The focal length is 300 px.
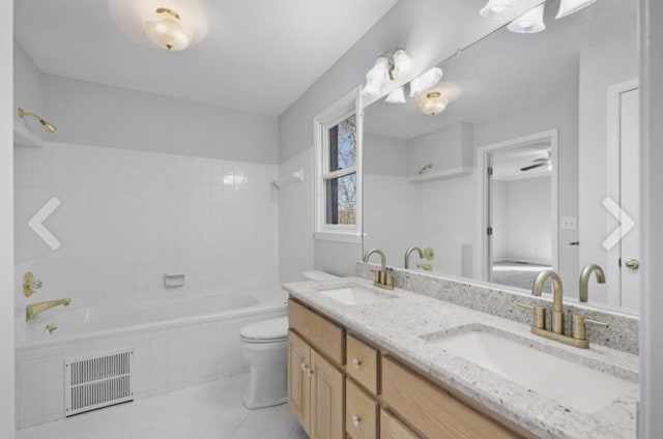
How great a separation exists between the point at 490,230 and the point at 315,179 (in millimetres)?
1675

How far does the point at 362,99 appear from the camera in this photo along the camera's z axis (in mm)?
2082

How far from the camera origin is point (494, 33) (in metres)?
1.25

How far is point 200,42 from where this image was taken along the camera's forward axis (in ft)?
7.00

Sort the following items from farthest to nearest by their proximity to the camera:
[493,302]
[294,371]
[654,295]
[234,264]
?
[234,264]
[294,371]
[493,302]
[654,295]

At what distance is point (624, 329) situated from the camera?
0.83m

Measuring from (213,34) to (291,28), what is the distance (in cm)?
53

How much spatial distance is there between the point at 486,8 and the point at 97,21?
222cm

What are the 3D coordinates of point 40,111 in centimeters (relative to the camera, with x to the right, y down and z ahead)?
(-237, -88, 246)

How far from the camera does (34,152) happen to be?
2457mm

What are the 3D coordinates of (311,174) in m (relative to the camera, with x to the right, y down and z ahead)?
(-0.19, -0.41, 2.77)

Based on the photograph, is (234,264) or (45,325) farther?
(234,264)

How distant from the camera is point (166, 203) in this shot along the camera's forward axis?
2984 millimetres

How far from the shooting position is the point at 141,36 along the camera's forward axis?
206cm

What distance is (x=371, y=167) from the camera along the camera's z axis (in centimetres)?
199

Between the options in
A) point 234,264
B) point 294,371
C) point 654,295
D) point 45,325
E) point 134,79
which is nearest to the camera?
point 654,295

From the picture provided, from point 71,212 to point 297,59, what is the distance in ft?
7.55

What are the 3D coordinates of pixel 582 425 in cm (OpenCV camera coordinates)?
(44, 36, 53)

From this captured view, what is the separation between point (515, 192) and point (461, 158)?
0.30m

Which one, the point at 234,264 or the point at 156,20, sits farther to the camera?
the point at 234,264

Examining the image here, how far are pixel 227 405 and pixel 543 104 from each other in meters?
2.38

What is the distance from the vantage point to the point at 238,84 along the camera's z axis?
2770mm
